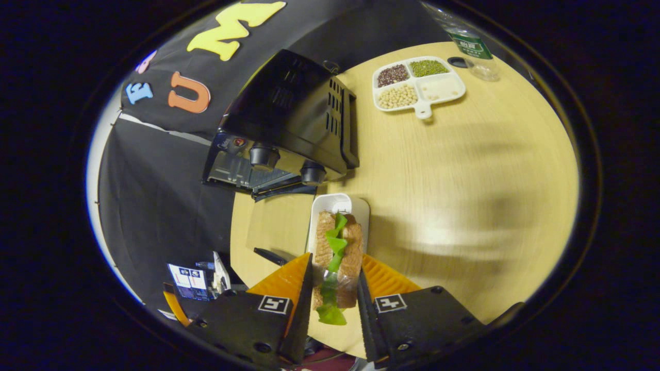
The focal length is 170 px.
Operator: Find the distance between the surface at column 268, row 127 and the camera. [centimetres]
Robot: 14.7 centimetres
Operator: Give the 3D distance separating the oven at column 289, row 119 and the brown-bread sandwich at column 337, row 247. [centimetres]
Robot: 15.6 centimetres
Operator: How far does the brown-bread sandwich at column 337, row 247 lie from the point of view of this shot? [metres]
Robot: 0.108 metres
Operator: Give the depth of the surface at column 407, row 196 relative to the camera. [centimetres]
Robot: 18.7 centimetres
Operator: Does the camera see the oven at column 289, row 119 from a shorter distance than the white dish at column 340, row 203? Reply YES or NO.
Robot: YES
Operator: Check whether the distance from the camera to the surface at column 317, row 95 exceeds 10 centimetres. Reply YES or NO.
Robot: YES
